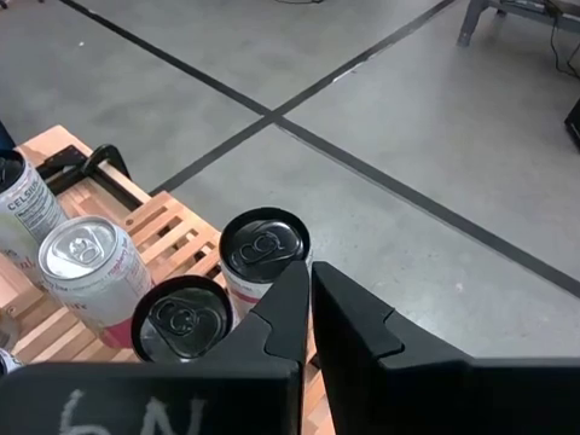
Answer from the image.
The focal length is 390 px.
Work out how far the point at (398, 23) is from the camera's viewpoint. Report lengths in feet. 9.2
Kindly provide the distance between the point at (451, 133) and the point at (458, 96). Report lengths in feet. 1.1
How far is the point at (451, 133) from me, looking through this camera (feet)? 6.8
